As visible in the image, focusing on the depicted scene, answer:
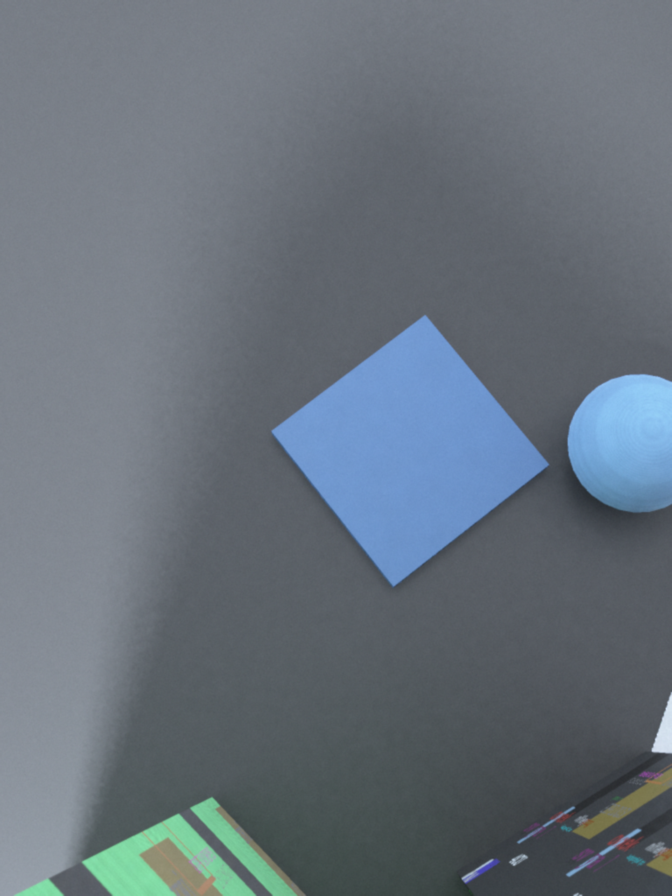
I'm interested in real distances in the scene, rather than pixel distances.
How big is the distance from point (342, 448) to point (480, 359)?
0.05 meters

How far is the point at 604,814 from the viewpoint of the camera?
0.30 meters

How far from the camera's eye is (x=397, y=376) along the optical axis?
1.210 ft

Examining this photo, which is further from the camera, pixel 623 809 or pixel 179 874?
pixel 623 809

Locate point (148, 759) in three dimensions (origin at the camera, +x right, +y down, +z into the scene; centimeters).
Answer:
(-4.9, 8.2, 35.3)

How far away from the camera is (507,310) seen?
1.238ft

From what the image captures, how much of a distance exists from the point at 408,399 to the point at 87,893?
21.8cm

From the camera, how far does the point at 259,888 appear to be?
288 millimetres

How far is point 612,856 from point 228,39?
259mm

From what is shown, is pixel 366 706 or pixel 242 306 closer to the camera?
pixel 366 706

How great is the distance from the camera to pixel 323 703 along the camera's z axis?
13.99 inches

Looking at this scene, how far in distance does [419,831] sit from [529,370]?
12.8 cm

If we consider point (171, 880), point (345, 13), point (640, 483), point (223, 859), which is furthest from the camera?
point (345, 13)

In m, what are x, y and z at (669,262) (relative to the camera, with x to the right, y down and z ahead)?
(0.095, -0.052, 0.380)

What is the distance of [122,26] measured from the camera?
396 millimetres

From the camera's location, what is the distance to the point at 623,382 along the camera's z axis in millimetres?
343

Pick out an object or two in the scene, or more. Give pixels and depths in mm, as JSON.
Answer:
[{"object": "ball", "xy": [626, 443], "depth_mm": 334}]

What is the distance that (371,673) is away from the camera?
0.36m
